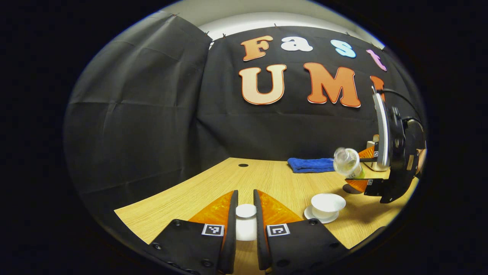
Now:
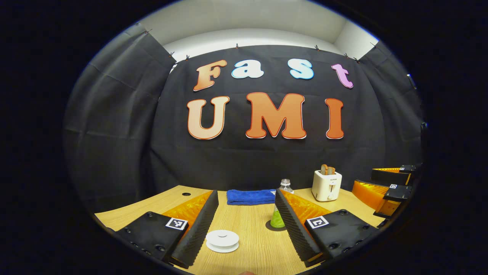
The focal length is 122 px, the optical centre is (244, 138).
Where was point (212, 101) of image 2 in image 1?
[268, 68]
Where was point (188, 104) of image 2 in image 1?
[240, 72]
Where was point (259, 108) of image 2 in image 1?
[318, 76]
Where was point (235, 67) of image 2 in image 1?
[283, 41]
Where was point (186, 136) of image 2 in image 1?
[240, 103]
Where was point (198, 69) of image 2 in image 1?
[242, 43]
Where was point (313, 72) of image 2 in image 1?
[354, 52]
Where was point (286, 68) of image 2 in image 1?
[331, 46]
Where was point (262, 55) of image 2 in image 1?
[304, 34]
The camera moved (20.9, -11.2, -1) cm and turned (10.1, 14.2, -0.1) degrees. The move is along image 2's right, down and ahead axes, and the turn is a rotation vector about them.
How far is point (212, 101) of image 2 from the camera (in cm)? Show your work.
Same point in image 1: (268, 68)
Lens distortion: too large to triangulate
Depth by eye ≈ 83.9 cm
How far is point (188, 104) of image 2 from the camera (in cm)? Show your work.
Same point in image 1: (240, 72)
Lens distortion: too large to triangulate
Depth by eye ≈ 86.6 cm
